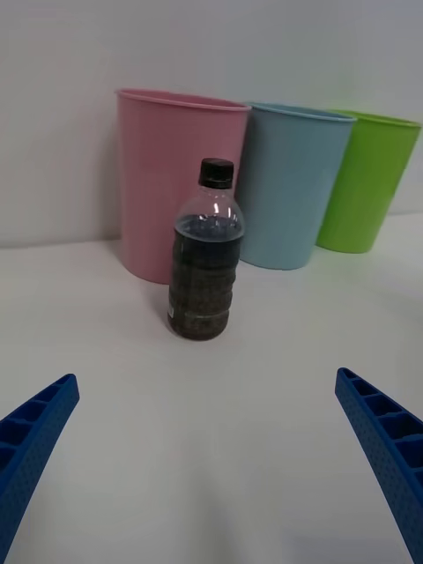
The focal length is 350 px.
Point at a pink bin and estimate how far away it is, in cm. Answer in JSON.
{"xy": [162, 150], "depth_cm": 37.7}
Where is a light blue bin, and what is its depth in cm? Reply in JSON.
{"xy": [288, 171], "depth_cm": 46.4}
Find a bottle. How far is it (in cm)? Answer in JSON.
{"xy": [207, 238], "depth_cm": 31.5}
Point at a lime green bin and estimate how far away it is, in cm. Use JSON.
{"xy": [376, 157], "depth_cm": 54.0}
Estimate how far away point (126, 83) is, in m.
0.46
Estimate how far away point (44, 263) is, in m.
0.47
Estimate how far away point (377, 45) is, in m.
0.59
